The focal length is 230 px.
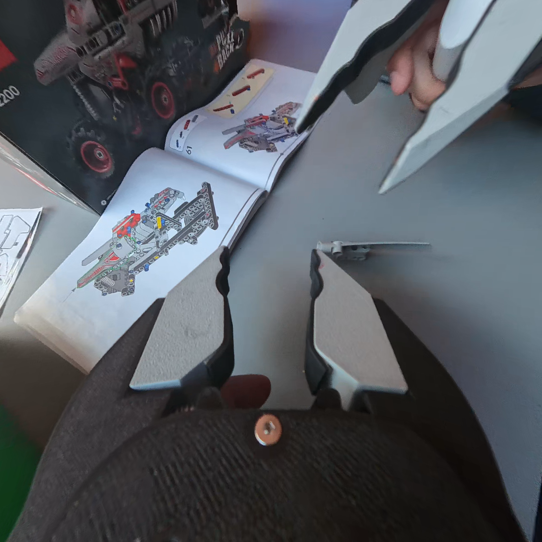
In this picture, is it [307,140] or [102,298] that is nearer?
[102,298]

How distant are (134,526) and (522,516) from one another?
7.98 inches

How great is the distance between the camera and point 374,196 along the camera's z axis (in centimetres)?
20.9

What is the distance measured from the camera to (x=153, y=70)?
198 mm

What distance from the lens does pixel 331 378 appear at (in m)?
0.068

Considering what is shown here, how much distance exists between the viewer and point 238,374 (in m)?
0.159

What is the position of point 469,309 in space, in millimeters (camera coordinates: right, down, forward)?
(146, 28, 167)

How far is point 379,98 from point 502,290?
0.769ft

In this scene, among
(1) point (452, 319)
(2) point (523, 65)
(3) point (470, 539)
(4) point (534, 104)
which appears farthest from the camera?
(4) point (534, 104)

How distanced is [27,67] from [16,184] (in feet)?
0.543

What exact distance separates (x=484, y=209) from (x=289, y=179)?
173 mm

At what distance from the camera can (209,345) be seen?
0.240 feet

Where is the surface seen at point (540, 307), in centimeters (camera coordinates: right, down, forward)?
(19.4, 2.6, 16.4)

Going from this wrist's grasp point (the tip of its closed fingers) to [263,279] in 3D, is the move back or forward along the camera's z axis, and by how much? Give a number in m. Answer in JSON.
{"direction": "forward", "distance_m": 0.033}

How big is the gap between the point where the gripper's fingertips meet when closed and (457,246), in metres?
0.157

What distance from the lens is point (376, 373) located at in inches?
2.56

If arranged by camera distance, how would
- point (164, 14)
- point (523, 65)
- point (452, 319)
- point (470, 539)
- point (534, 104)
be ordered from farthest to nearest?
point (534, 104)
point (164, 14)
point (452, 319)
point (523, 65)
point (470, 539)

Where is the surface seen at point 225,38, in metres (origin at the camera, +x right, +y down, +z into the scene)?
(-0.050, -0.257, 0.251)

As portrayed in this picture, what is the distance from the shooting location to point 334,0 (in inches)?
13.78

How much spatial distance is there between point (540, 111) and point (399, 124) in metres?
0.132

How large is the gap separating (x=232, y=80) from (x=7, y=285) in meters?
0.325

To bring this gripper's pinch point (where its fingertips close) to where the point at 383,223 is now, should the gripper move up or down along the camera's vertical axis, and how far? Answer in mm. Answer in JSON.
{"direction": "up", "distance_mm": 26}

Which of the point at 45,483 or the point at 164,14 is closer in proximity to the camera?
the point at 45,483

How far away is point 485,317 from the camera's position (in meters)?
0.164

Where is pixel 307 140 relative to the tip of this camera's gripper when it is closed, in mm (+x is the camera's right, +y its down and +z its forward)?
(39, -124, 89)

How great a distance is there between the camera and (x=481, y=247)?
184 mm

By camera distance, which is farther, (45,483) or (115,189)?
(115,189)
